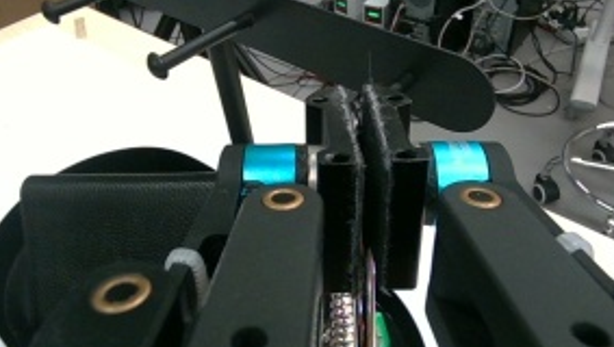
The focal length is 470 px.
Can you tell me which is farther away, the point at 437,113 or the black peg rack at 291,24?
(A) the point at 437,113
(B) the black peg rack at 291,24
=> B
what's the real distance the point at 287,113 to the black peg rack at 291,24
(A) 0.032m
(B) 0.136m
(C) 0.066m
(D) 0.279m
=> D
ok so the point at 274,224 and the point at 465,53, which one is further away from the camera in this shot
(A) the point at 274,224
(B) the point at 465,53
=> B
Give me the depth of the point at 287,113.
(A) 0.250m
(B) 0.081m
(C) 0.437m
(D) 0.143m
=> C
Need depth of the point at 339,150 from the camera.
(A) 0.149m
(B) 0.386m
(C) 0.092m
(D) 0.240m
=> C
